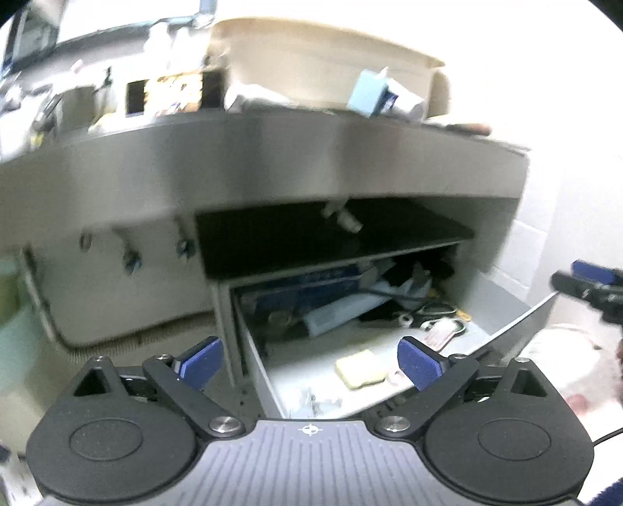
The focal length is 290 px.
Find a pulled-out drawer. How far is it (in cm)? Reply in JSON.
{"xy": [506, 331], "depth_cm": 25.5}
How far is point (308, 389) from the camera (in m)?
0.352
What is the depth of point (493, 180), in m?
0.330
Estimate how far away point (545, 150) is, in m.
0.317
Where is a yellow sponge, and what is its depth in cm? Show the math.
Pixel: (360, 369)
Endpoints: (339, 378), (381, 362)
Apparent size = √((381 − 339)² + (378 − 362)²) = 45 px
Real size ≈ 6.0 cm
Depth = focal length × real size ÷ apparent size = 290 × 6.0 ÷ 45 = 38.7 cm
